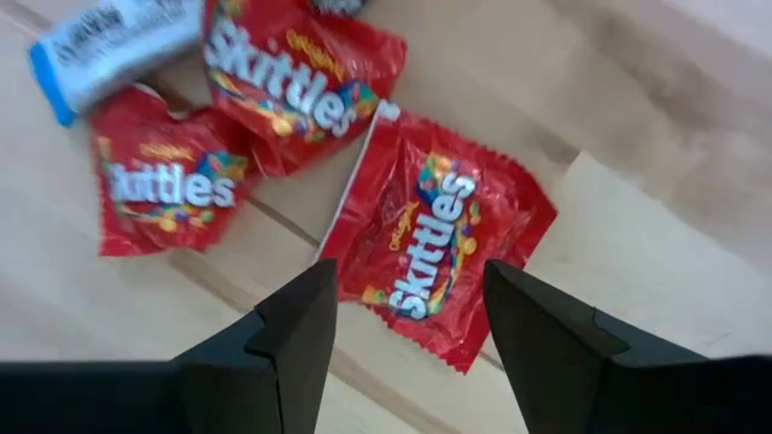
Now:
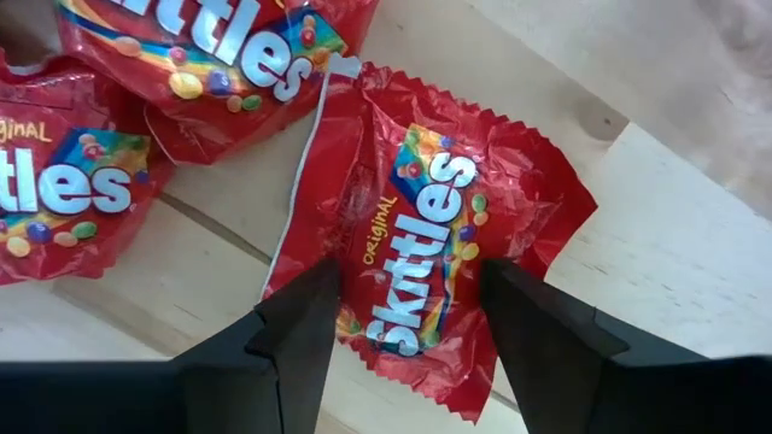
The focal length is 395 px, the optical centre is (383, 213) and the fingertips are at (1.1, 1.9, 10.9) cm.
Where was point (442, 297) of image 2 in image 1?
[447, 278]
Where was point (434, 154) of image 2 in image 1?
[446, 174]
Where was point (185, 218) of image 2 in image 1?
[262, 214]
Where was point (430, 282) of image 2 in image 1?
[438, 266]
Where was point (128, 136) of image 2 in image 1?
[235, 158]
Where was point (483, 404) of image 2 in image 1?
[472, 361]
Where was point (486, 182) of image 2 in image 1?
[481, 195]
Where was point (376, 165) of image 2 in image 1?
[405, 180]
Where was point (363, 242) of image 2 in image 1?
[390, 234]
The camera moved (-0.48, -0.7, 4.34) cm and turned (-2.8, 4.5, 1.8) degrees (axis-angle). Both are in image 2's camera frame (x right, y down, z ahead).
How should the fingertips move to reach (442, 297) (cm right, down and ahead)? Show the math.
In image 1: (447, 278)
Lens distortion: small
Without the rotation = (447, 278) rotated by (2.8, -4.5, -1.8) degrees = (417, 256)
Disparity in y = 256 − 297 = -41 px
Pixels from centre = 256 − 213 = 43 px
Depth = (focal length × move down − pixels from centre × move ahead) / disparity = (395 × (-0.7) − 43 × 4.34) / (-41) = (-276.5 − 186.62) / (-41) = -463.12 / (-41) = 11.3 cm
Right of the camera = (x − centre x) × depth / focal length = (442 − 383) × 11.3 / 395 = 1.7 cm
Down from the camera = (y − centre y) × depth / focal length = (297 − 213) × 11.3 / 395 = 2.4 cm
From the fingertips = (right, down, depth) − fingertips = (1.7, 2.4, 11.3) − (1.1, 1.9, 10.9) = (0.6, 0.5, 0.4) cm
Would the fingertips close on that exact spot? yes
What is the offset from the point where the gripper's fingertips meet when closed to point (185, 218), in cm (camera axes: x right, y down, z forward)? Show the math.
In image 1: (262, 214)
Lens distortion: small
Without the rotation = (262, 214) rotated by (2.8, -4.5, -1.8) degrees = (227, 199)
Disparity in x = 227 − 185 = 42 px
Pixels from centre = 227 − 383 = -156 px
Depth = (focal length × move right − pixels from centre × move ahead) / disparity = (395 × (-0.48) − (-156) × 4.34) / 42 = (-189.6 − (-677.04)) / 42 = 487.44 / 42 = 11.6 cm
Right of the camera = (x − centre x) × depth / focal length = (185 − 383) × 11.6 / 395 = -5.8 cm
Down from the camera = (y − centre y) × depth / focal length = (218 − 213) × 11.6 / 395 = 0.1 cm
From the fingertips = (right, down, depth) − fingertips = (-5.8, 0.1, 11.6) − (1.1, 1.9, 10.9) = (-6.9, -1.8, 0.7) cm
Would the fingertips close on that exact spot? no
